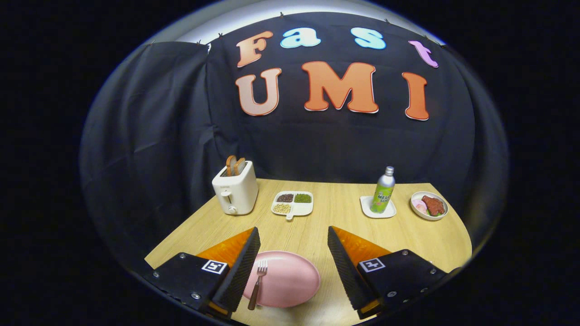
Query: The point at 335,85 vs the point at 285,257: is the first one farther from the camera?
Result: yep
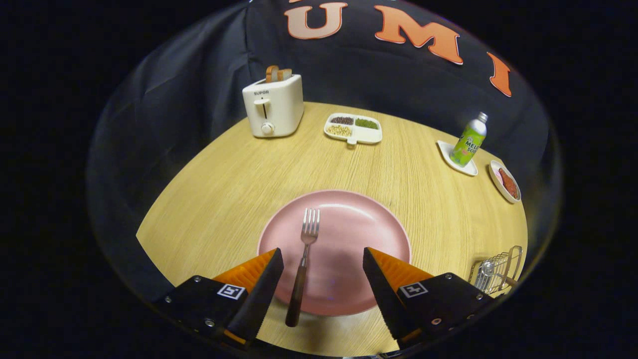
Query: The point at 226,166 vs the point at 402,224: is the first one farther from the camera?
Result: yep
